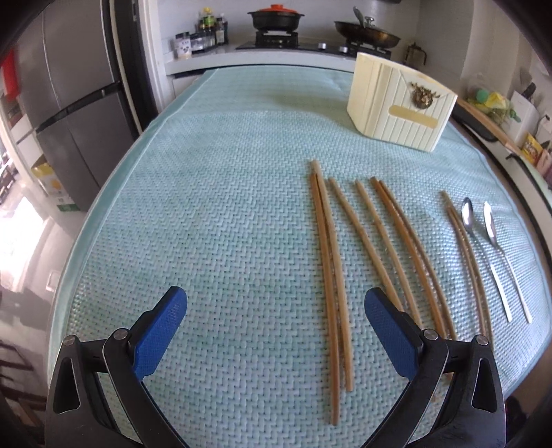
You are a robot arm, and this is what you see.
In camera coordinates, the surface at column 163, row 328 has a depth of 7.8 centimetres.
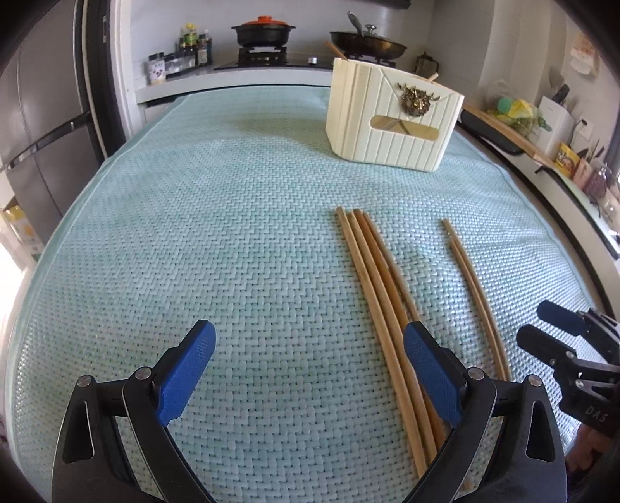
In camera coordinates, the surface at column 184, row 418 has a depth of 9.5 centimetres.
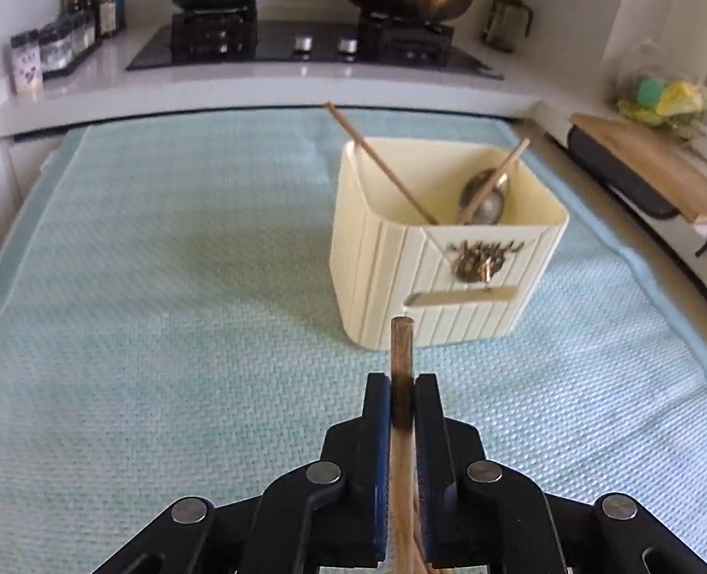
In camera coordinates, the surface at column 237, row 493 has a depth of 24.9 centimetres.
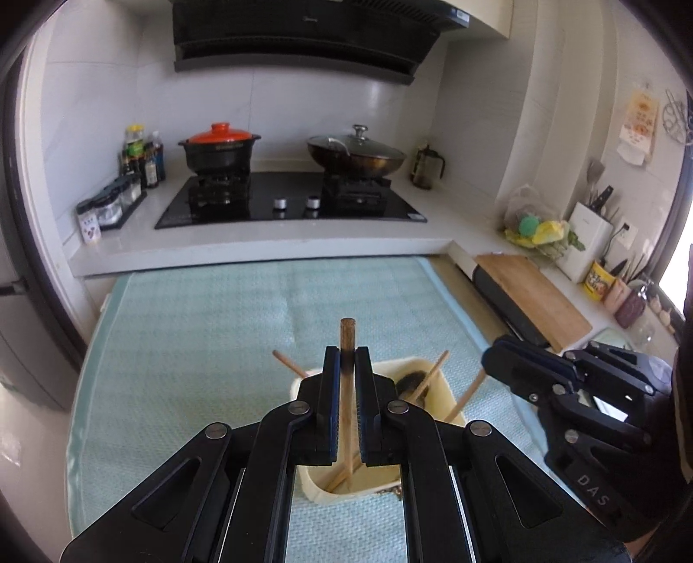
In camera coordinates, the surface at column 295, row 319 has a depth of 46.2 centimetres.
